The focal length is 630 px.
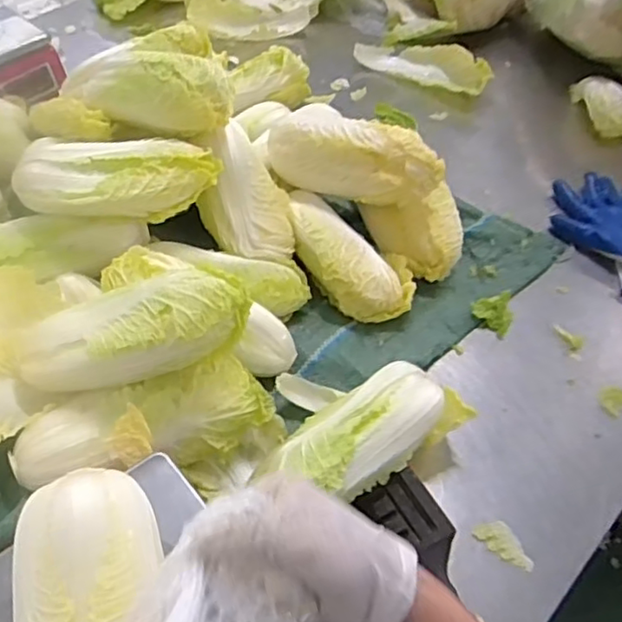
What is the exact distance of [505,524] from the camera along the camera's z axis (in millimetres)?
640

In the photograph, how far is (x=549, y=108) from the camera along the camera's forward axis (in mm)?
1263

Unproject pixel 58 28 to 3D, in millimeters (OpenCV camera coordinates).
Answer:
(-483, -540, 1178)

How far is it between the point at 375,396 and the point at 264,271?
0.734 ft

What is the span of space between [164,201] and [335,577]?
0.506 m

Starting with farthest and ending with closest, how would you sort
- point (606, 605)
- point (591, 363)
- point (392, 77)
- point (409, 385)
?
point (606, 605), point (392, 77), point (591, 363), point (409, 385)

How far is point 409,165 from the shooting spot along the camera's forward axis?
0.771 m

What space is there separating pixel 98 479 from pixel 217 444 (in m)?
0.195

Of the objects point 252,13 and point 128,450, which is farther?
point 252,13

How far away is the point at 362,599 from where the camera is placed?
1.077 ft

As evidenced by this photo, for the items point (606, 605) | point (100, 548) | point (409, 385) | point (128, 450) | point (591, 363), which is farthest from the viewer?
point (606, 605)

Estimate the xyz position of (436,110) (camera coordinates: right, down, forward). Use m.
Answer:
(0.204, -0.333, 1.114)

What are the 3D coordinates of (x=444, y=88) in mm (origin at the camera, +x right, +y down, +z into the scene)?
(220, -376, 1132)

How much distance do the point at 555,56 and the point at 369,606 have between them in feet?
3.920

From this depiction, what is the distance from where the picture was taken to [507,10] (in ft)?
4.216

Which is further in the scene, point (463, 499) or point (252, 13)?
point (252, 13)

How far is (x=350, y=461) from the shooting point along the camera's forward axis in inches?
22.03

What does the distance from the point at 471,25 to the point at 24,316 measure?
3.290ft

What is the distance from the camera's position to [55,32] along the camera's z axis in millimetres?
1175

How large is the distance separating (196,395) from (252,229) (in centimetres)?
26.6

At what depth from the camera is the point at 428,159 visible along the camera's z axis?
2.542 feet

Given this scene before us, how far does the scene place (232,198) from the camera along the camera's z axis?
797 mm

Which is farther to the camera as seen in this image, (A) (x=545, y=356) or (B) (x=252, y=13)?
(B) (x=252, y=13)
